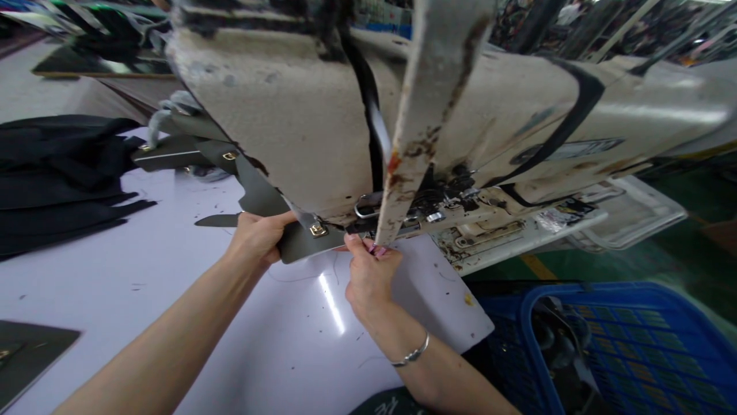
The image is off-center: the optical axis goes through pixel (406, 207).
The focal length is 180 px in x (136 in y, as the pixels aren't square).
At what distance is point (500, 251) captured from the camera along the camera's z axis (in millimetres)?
457

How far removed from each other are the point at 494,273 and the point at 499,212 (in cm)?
108.5

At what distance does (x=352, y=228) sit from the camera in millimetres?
175

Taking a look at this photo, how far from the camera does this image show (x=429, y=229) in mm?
314

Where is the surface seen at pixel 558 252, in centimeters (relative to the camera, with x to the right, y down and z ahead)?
(114.6, 45.1, 136.5)

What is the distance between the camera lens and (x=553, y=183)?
0.244 meters

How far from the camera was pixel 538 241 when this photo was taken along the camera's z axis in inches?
19.58

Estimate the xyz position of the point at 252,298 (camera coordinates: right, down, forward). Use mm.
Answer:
(-272, 213, 316)

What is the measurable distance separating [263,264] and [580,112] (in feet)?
1.127

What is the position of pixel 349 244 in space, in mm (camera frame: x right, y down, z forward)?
(-78, 65, 243)

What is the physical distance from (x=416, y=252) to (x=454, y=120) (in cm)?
37.3

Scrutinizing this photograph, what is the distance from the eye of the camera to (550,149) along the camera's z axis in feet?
0.396

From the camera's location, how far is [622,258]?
1.580m

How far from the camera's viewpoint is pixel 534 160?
0.133m

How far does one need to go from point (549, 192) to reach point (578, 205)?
48.2 centimetres

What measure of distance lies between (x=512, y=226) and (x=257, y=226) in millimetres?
538

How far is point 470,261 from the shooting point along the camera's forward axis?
0.424 m
